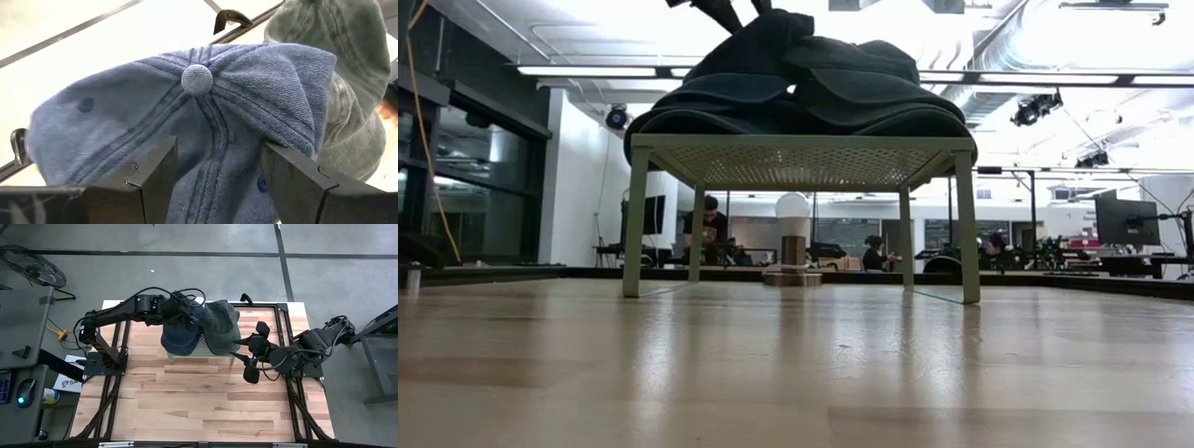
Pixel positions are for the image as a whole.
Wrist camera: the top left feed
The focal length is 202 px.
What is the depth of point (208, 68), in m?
0.110
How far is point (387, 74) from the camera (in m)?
0.171
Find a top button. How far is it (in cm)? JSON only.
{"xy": [197, 79], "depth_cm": 10.5}
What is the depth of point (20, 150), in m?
0.379
